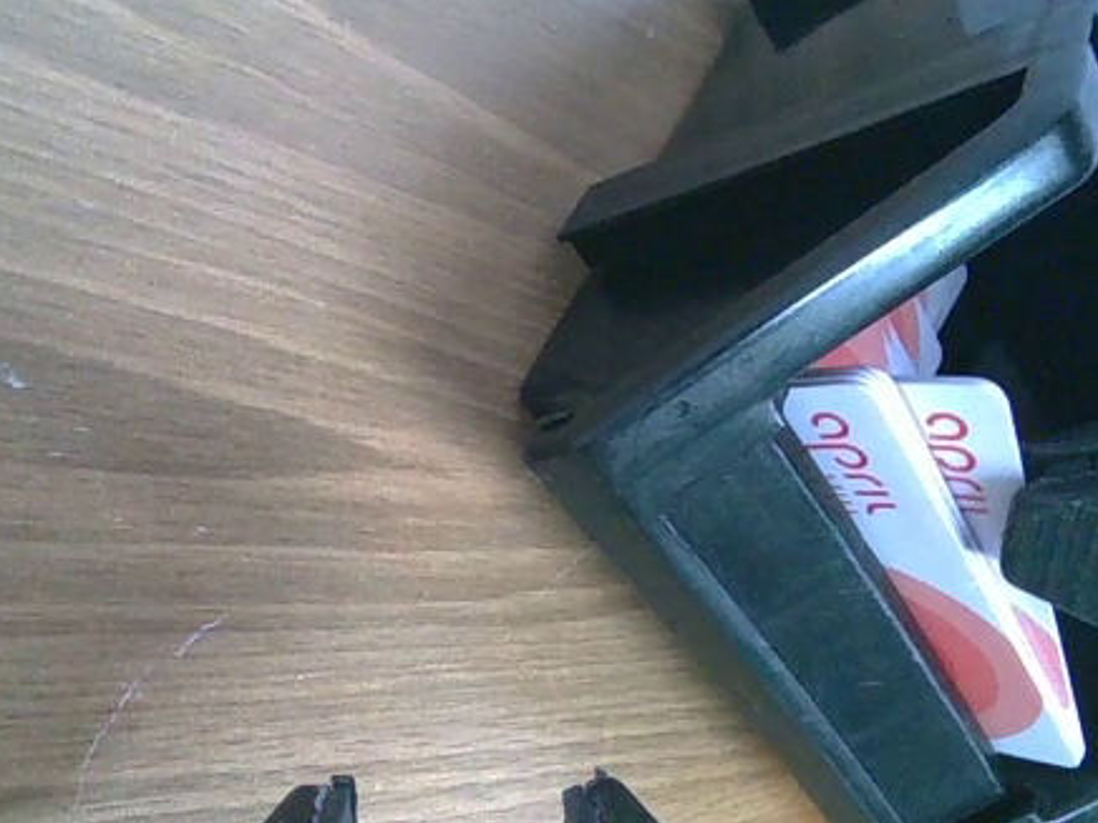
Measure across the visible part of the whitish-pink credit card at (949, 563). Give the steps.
Real size: about 1.3 cm
Edges: (900, 595), (977, 546)
Size in pixels = sqrt((977 - 900)^2 + (595 - 546)^2) = 91 px
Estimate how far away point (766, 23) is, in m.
0.200
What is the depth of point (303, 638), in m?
0.124
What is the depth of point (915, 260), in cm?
10.5
